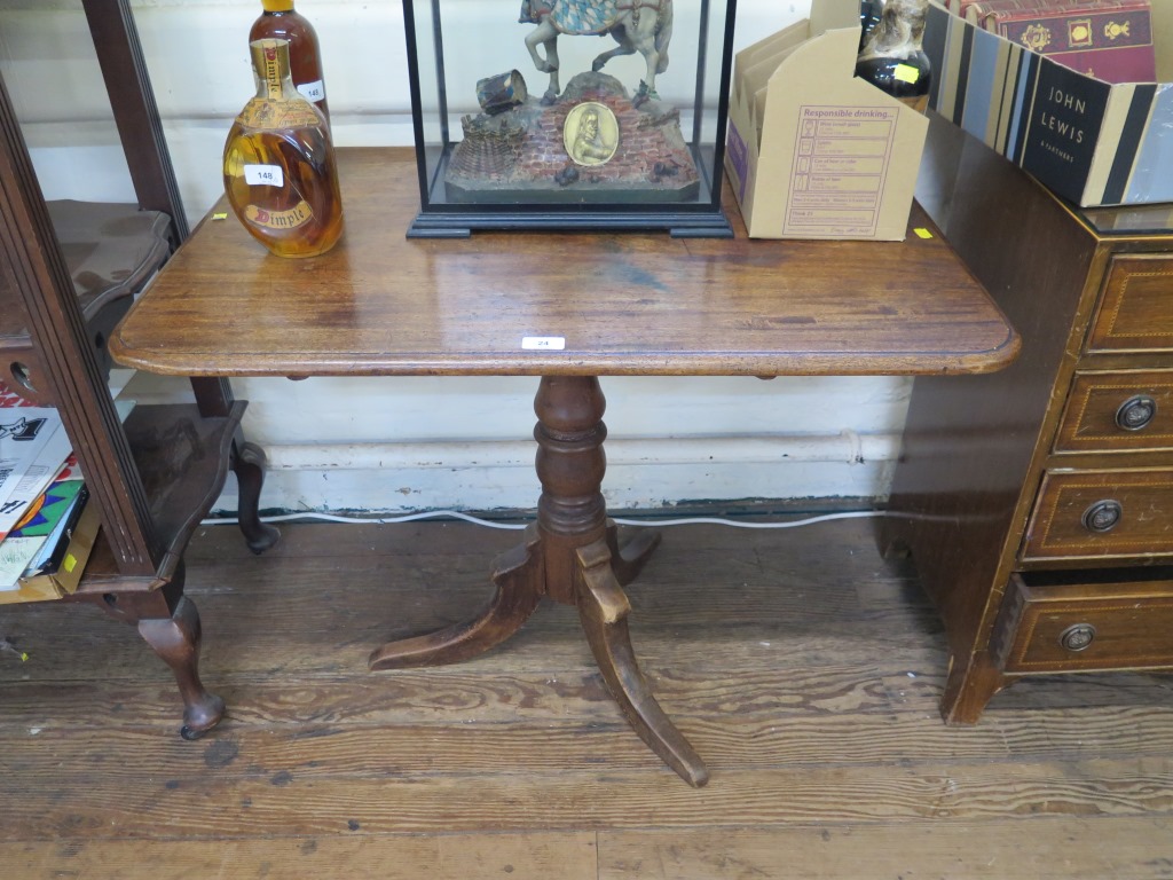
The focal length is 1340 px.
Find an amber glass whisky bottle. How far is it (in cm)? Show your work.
Pixel: (283, 164)
Opposite edges: (261, 40), (299, 256)
Apparent size = √((299 − 261)² + (256 − 40)²) = 219 px
Actual size ≈ 22.8 cm
Distance = focal length × actual size ÷ apparent size = 1340 × 22.8 ÷ 219 = 139.5 cm
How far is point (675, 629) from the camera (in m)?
1.87
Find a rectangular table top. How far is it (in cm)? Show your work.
Pixel: (552, 296)
Opposite edges: (144, 296), (1004, 316)
Apparent size = √((1004 − 144)² + (316 − 296)²) = 860 px
Actual size ≈ 86.9 cm
Distance = focal length × actual size ÷ apparent size = 1340 × 86.9 ÷ 860 = 135.4 cm
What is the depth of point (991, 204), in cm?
157.1
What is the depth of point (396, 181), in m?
1.60
